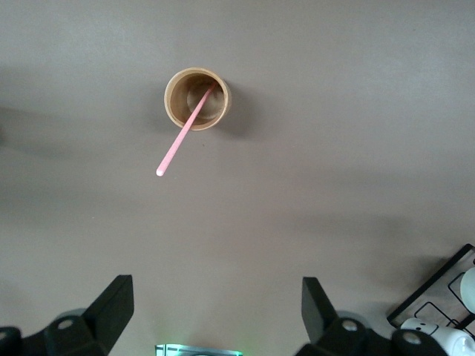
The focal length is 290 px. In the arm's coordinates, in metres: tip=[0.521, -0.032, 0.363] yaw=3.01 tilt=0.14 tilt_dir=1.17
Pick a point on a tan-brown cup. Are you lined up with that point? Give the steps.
Tan-brown cup: pixel (177, 92)
Spot straight below the gripper: (238, 161)
Offset right in the image ≈ -0.083 m
Offset up in the image ≈ 0.117 m
Image right, in the arm's axes = (cos(yaw), sin(yaw)) = (cos(3.01), sin(3.01)) = (-0.991, 0.131)
Image up, in the arm's axes = (-sin(yaw), cos(yaw)) = (-0.131, -0.991)
Move = offset right × image right + offset up × image up = -0.083 × (-0.991, 0.131) + 0.117 × (-0.131, -0.991) = (0.067, -0.127) m
New position = tip + move = (0.521, -0.032) + (0.067, -0.127) = (0.588, -0.159) m
Distance to move = √(0.067² + (-0.127)²) = 0.144 m
Lined up (within 0.02 m)? 0.144 ≥ 0.02, so no
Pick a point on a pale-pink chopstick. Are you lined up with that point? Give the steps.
Pale-pink chopstick: pixel (160, 170)
Spot straight below the gripper: (238, 161)
Offset right in the image ≈ -0.079 m
Offset up in the image ≈ 0.031 m (measured in the arm's xy plane; from this camera angle, the point appears below the landing spot)
Image right, in the arm's axes = (cos(yaw), sin(yaw)) = (cos(3.01), sin(3.01)) = (-0.991, 0.131)
Image up, in the arm's axes = (-sin(yaw), cos(yaw)) = (-0.131, -0.991)
Move = offset right × image right + offset up × image up = -0.079 × (-0.991, 0.131) + 0.031 × (-0.131, -0.991) = (0.074, -0.041) m
New position = tip + move = (0.521, -0.032) + (0.074, -0.041) = (0.595, -0.073) m
Distance to move = √(0.074² + (-0.041)²) = 0.085 m
Lined up (within 0.02 m)? 0.085 ≥ 0.02, so no
